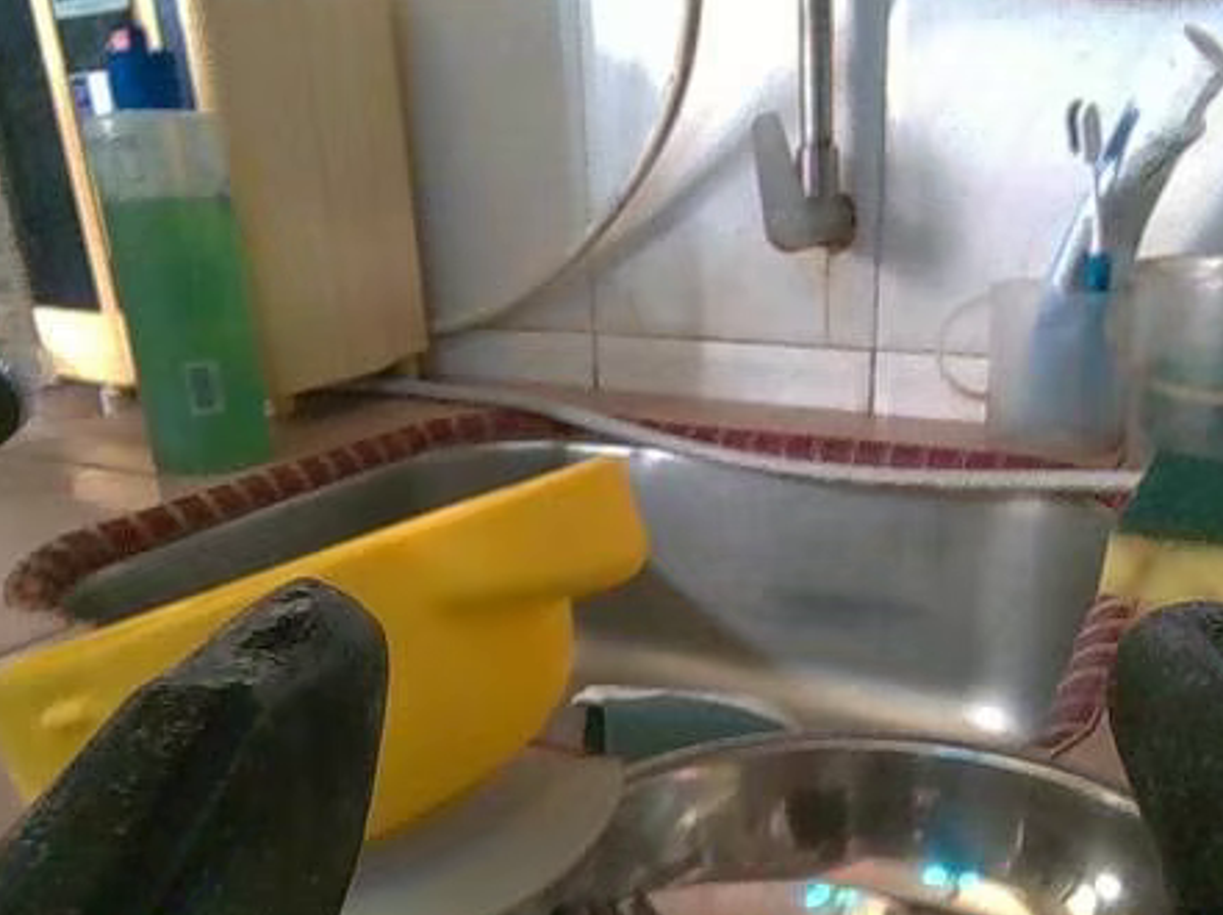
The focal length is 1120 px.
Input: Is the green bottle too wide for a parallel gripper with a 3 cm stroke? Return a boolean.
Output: True
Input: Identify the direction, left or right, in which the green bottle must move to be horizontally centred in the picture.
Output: Right.
